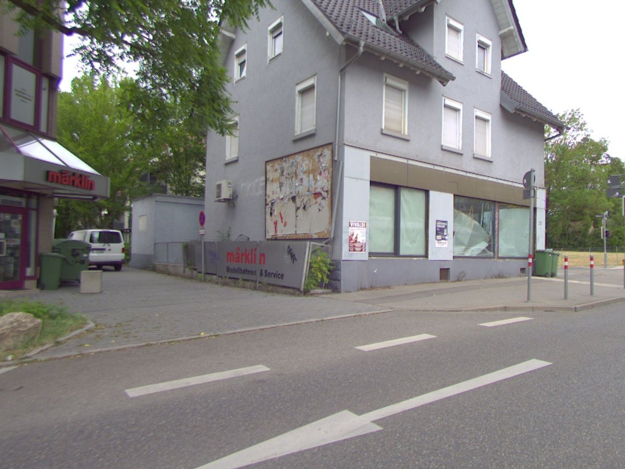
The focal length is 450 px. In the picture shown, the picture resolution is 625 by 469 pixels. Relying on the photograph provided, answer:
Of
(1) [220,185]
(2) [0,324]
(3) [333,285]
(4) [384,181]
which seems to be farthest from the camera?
(1) [220,185]

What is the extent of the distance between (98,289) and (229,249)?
408cm

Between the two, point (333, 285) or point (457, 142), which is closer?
point (333, 285)

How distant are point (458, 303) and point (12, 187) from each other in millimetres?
11770

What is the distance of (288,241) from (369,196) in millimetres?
2565

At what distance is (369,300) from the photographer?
10422 millimetres

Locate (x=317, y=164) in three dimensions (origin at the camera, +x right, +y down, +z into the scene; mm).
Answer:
(151, -1945, 12842)

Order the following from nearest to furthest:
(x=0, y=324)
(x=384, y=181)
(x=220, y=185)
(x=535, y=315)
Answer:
(x=0, y=324) < (x=535, y=315) < (x=384, y=181) < (x=220, y=185)

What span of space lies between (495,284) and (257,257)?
24.0ft

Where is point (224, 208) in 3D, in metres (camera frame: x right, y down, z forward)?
(-3.50, -1.00, 18.08)

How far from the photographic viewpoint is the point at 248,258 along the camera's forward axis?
14216 millimetres

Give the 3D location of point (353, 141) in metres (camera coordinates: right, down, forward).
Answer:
(1.12, -2.44, 12.16)

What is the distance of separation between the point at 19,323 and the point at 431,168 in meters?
11.5

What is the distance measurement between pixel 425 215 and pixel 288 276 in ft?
16.3

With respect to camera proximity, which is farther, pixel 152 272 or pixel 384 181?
pixel 152 272

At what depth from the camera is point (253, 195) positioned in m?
16.0

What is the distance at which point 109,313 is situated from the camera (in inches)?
336

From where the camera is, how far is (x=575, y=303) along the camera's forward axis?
975 centimetres

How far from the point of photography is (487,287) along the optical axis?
12.6m

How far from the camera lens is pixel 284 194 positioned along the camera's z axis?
14258 mm

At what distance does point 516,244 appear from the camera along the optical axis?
679 inches

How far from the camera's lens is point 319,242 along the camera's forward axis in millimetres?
11859

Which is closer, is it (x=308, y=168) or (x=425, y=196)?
(x=308, y=168)
